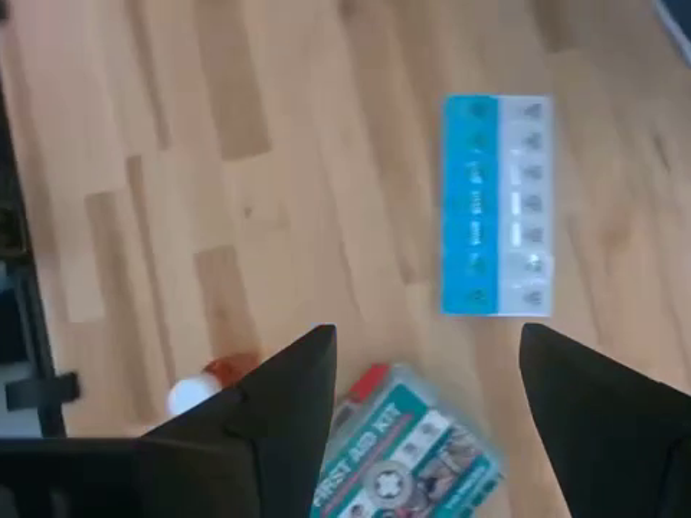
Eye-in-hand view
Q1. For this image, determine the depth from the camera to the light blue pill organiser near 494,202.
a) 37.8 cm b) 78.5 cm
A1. a

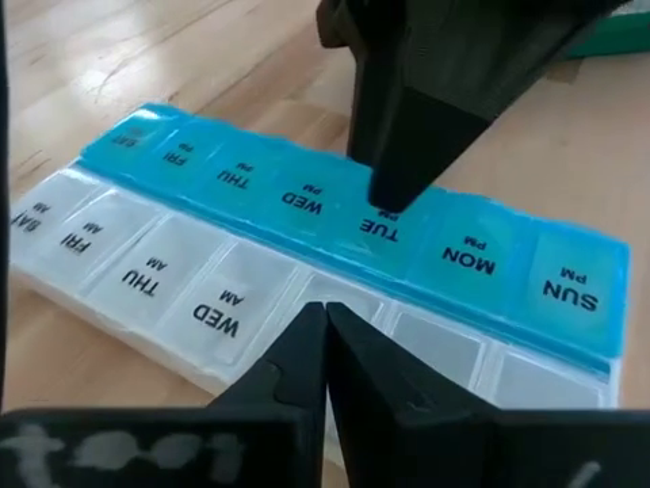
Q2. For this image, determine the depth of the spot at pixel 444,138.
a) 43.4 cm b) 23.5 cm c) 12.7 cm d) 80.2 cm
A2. c

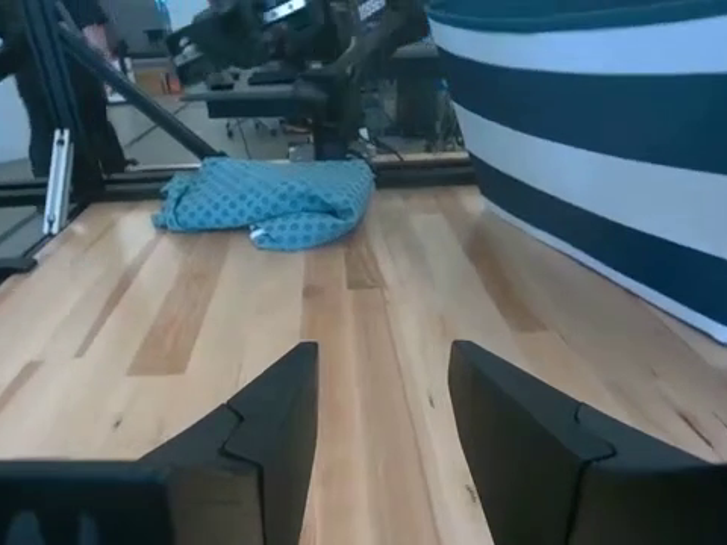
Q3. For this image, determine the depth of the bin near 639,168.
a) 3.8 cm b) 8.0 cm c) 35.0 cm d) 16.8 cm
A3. c

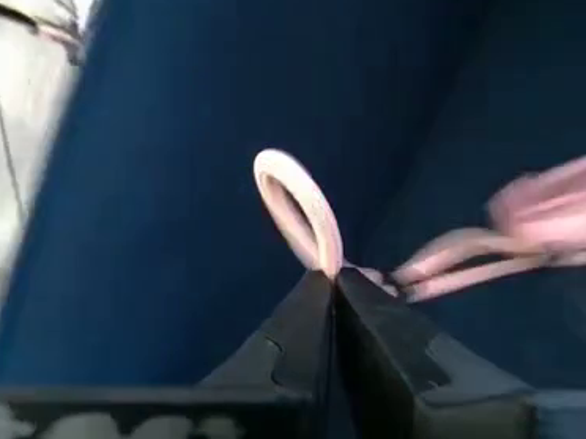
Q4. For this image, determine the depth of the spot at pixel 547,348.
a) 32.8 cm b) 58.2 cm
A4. a

